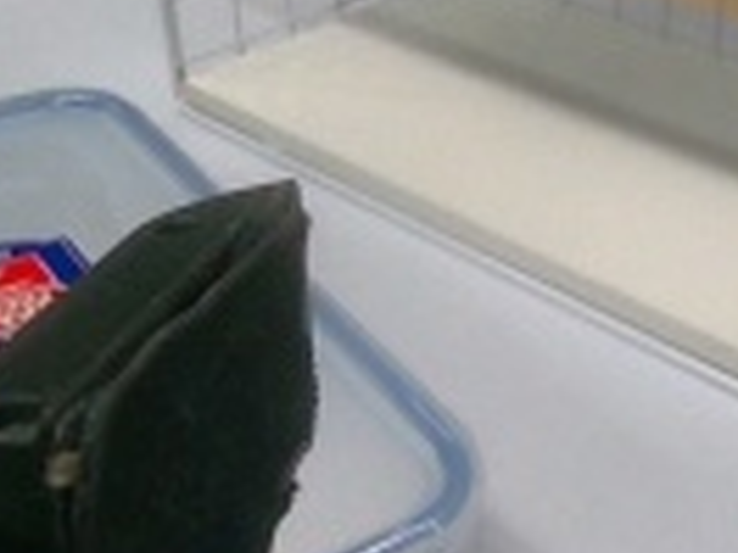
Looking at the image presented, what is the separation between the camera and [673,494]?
0.294 metres

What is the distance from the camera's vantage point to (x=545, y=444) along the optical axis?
0.313 m

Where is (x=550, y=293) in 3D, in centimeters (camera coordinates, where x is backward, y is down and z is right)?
(-36.3, 0.5, 5.5)

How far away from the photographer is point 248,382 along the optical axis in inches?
3.40

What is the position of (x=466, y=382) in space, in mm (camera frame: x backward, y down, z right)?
(-335, 29, 28)

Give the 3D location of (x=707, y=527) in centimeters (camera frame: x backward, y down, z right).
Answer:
(-28.4, 6.1, 8.1)

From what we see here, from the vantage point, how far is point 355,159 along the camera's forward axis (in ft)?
1.363

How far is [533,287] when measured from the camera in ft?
1.203

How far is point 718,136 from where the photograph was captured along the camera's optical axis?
0.414 metres

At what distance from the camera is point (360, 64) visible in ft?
1.555

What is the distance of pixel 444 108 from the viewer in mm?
442

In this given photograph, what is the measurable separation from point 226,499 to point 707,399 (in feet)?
0.849

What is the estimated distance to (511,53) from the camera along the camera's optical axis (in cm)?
47.9

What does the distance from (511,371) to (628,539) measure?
6.8 centimetres
